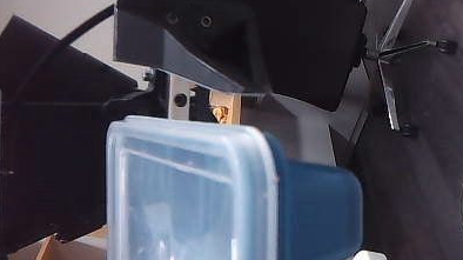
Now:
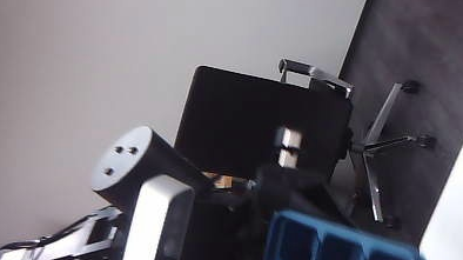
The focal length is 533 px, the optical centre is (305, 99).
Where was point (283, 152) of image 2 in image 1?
moved
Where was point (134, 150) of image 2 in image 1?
moved
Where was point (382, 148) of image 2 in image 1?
[399, 54]
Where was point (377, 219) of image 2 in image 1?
[394, 128]
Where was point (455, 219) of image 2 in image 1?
out of view
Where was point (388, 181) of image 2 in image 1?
[404, 88]
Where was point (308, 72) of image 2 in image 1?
out of view
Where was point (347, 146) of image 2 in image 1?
[361, 53]
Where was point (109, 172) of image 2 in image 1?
moved
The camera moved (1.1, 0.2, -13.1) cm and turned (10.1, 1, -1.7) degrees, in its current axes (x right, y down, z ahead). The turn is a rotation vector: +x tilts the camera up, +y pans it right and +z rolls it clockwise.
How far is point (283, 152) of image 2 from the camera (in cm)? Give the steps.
Match in image 1: it moved, so can't triangulate
Depth ≈ 37.1 cm
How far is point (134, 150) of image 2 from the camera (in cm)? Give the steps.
Match in image 1: it moved, so can't triangulate
Depth ≈ 39.6 cm
